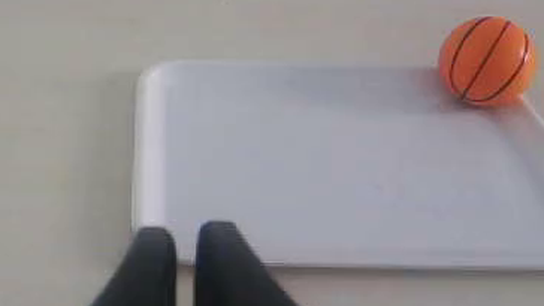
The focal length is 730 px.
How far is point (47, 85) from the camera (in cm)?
50.9
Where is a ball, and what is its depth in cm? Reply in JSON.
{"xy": [487, 58], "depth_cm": 47.4}
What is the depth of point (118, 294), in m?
0.092
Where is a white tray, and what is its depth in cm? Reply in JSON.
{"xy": [368, 223], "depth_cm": 40.4}
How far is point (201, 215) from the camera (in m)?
0.402
